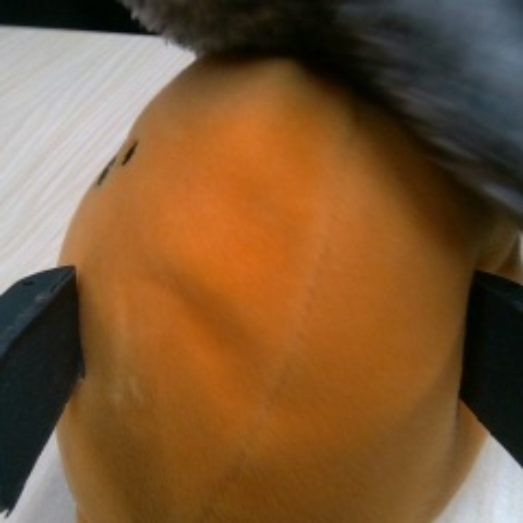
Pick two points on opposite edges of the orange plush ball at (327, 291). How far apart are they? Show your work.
True size ≈ 6.8 cm
Edge pixels: (79, 288), (466, 293)
Size in the image = √((466 - 79)² + (293 - 288)²) = 387 px
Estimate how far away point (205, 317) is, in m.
0.069
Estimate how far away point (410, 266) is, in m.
0.071
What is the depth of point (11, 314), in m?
0.073
